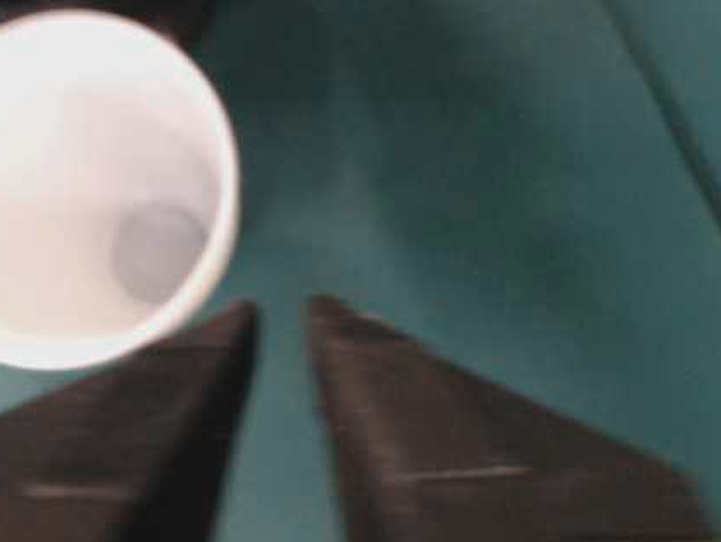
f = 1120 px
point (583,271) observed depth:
11.9 inches
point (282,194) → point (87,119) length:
2.5 inches
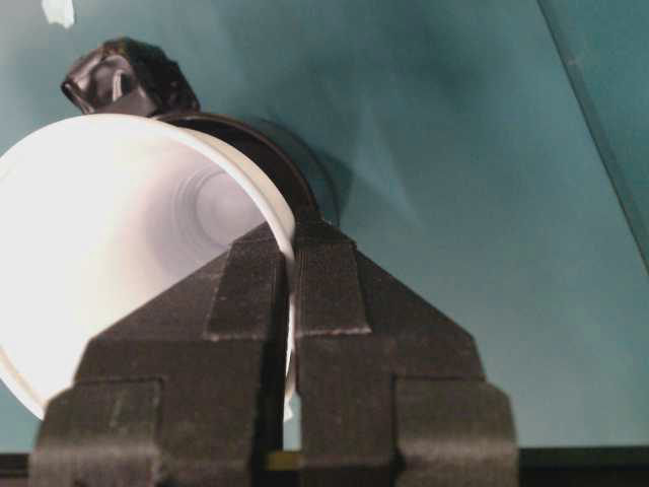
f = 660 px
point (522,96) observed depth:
9.0 inches
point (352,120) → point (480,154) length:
1.8 inches
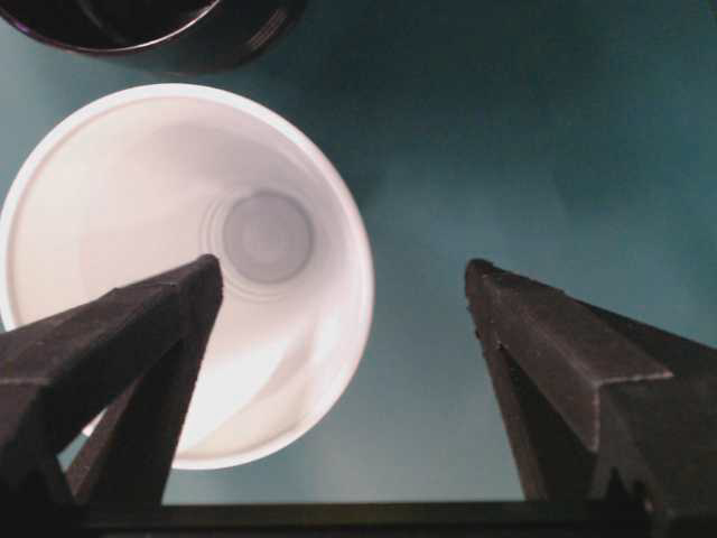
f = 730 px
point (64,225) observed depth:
6.6 inches
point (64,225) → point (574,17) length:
5.7 inches
